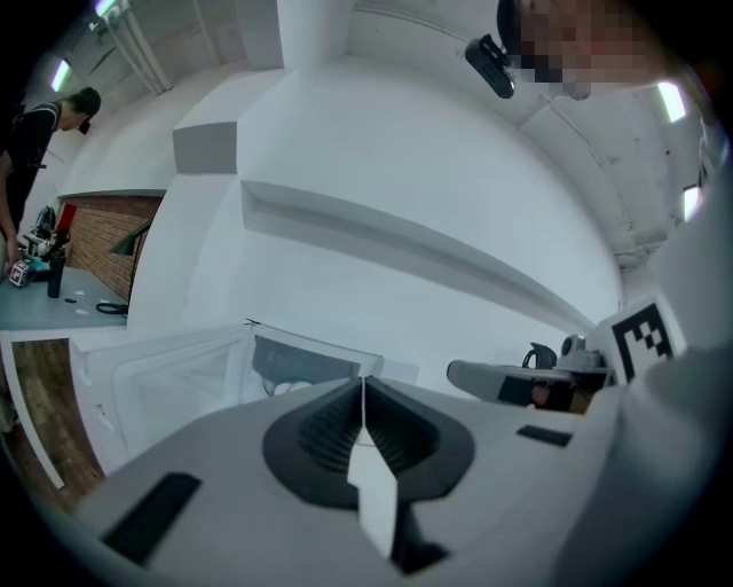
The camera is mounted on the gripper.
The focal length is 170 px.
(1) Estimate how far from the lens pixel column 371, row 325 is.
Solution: about 72.3 cm
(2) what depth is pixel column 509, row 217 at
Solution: about 68.9 cm
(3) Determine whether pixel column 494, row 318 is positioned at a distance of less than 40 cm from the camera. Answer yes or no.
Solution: no
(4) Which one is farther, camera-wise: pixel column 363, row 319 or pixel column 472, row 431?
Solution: pixel column 363, row 319
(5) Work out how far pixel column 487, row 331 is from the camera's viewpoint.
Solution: about 80.8 cm
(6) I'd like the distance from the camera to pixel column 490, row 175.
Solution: about 69.7 cm
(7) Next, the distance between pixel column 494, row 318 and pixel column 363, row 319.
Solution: about 72.3 cm
